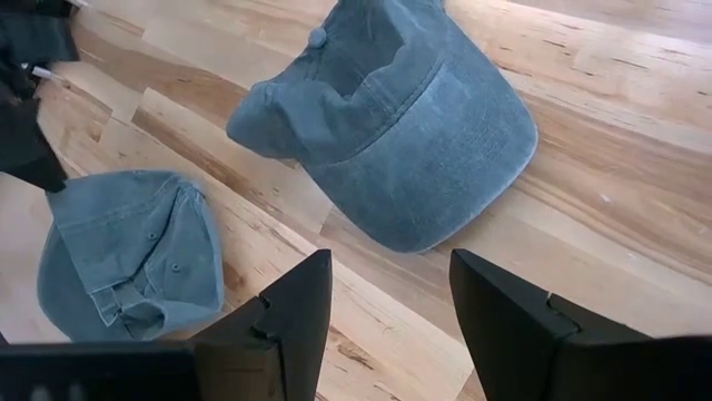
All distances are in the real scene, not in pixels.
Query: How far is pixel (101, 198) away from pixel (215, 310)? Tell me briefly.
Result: Best guess: 6.7 inches.
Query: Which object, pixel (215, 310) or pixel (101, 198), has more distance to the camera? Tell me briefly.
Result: I'd go with pixel (101, 198).
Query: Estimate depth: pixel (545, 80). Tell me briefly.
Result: Around 9.6 inches.
